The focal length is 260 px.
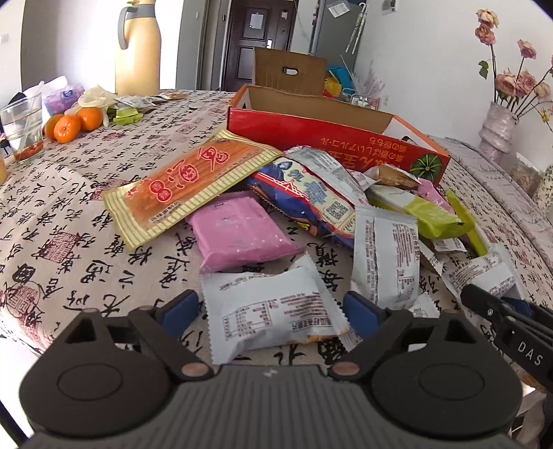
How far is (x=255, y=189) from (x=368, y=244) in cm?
11.3

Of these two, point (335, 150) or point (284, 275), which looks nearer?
point (284, 275)

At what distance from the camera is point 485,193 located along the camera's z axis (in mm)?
436

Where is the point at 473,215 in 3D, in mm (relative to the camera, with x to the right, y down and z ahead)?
(333, -27, 331)

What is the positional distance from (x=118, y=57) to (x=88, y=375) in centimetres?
76.7

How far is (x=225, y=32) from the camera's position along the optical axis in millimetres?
3529

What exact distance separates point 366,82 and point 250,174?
2.601 meters

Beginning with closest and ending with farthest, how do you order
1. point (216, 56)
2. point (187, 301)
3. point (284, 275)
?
point (187, 301) → point (284, 275) → point (216, 56)

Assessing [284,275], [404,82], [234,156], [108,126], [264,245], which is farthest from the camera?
[404,82]

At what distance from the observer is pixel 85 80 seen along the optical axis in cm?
215.8

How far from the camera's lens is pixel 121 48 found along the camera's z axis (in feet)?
1.509

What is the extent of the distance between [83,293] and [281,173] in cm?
18.7

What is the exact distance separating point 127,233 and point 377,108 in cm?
225.4

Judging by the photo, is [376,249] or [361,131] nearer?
[376,249]

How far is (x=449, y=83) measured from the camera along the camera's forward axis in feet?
3.141

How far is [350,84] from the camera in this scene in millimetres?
2284

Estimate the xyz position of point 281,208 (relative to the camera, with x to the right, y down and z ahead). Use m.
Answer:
(0.008, -0.020, 0.220)

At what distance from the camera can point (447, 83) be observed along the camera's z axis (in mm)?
975

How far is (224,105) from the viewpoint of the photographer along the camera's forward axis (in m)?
0.556

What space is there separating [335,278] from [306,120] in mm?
192

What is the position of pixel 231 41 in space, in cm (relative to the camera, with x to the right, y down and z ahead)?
(-73.7, -343.1, 370.8)

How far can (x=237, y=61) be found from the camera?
3.947 metres

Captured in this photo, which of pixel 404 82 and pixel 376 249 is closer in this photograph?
pixel 376 249
